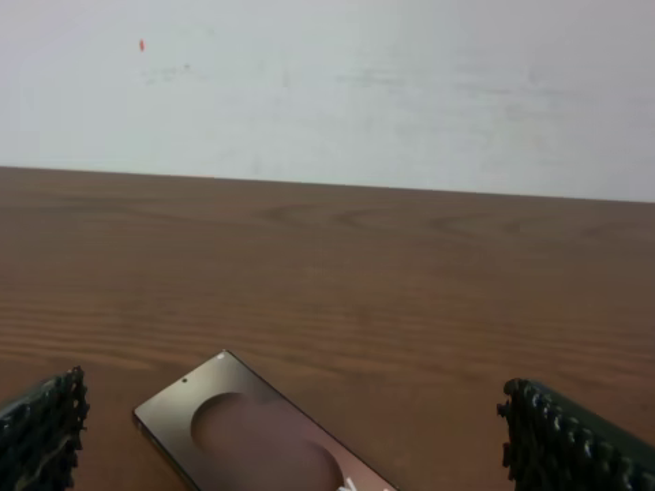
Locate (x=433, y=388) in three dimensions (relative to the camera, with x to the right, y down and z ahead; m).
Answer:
(0.075, 0.102, 0.321)

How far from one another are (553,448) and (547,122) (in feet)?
1.99

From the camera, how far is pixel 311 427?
0.27 meters

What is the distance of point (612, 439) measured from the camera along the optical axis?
7.0cm

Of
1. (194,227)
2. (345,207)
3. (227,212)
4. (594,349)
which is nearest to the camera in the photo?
(594,349)

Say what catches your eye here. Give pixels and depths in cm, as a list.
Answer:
- white wall [302, 82]: 55.3 cm

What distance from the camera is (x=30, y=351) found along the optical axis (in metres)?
0.31

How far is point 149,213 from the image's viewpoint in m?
0.50

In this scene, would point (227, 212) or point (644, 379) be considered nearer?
point (644, 379)

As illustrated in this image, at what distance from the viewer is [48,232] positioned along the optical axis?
44.8 centimetres

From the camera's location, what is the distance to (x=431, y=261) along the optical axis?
46.9 centimetres

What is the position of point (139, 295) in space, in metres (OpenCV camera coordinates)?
(-0.164, 0.043, 0.378)

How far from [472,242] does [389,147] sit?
6.96 inches

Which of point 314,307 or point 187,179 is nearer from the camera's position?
point 314,307

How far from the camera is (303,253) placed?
1.508ft

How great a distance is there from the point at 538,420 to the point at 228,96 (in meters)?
0.55

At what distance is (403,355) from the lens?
347 mm

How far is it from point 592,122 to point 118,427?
0.65 m
